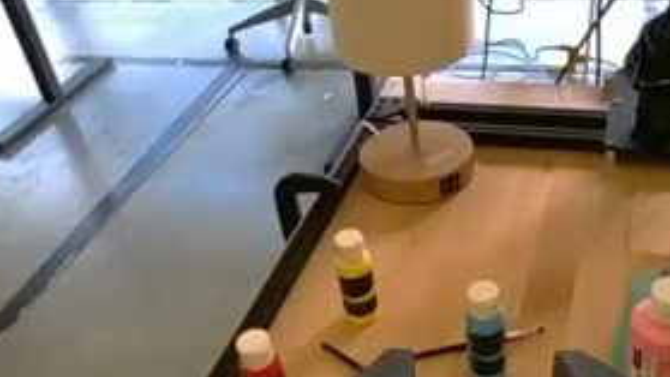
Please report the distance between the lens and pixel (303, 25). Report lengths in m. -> 3.52
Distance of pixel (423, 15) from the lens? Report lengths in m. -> 0.79
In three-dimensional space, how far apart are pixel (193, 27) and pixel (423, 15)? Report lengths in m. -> 3.13
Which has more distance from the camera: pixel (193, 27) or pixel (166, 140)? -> pixel (193, 27)
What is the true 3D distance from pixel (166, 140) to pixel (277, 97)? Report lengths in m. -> 0.46
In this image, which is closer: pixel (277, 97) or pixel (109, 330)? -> pixel (109, 330)
